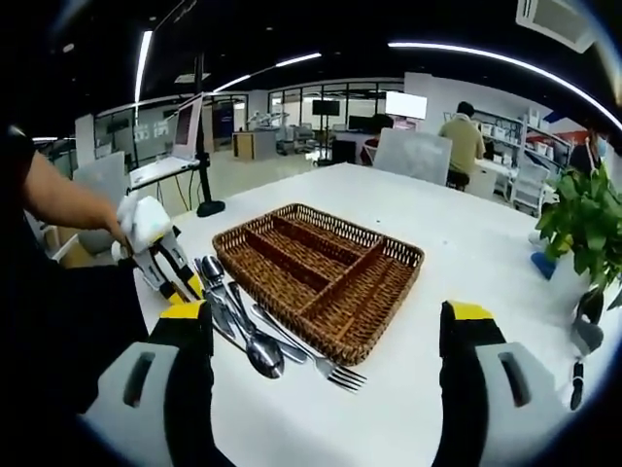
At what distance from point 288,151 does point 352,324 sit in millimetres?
5740

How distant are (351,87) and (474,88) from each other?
3.23 m

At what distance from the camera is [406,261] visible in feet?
1.29

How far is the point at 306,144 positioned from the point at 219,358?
5874 millimetres

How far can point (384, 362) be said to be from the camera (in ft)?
0.70

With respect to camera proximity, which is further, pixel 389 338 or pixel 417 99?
pixel 417 99

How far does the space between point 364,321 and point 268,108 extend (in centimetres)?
672.9

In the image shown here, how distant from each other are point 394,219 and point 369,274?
0.29 metres

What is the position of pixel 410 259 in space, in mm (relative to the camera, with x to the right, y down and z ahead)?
(181, 85, 387)

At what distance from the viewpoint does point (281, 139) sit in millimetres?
5479

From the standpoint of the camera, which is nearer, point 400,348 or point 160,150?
point 400,348

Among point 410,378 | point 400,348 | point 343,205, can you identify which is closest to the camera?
point 410,378

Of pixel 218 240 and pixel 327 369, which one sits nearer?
pixel 327 369

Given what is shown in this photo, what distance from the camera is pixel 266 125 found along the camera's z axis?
5.41 meters

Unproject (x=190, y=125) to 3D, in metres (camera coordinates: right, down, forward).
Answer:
(-0.479, -0.335, 0.587)

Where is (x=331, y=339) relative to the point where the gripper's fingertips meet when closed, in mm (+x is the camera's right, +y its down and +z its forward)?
(0, 83, 78)

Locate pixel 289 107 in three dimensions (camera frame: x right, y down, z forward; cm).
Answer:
(-99.7, -335.0, 558.5)

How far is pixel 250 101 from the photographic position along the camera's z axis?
534.3 cm

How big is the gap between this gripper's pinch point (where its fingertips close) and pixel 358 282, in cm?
23.8

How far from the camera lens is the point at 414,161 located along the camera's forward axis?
1065 mm

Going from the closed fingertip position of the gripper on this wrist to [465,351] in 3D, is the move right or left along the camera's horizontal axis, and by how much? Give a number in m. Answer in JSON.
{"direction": "right", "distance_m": 0.044}

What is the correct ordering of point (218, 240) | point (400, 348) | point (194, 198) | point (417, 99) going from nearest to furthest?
point (400, 348), point (218, 240), point (417, 99), point (194, 198)

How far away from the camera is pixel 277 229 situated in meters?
0.50

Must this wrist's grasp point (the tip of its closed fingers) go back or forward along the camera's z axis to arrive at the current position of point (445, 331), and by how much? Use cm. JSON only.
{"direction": "back", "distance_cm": 5.2}

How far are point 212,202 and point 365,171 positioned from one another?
0.81 m

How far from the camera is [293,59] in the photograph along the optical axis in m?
3.65

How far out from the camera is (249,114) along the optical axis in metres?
5.48
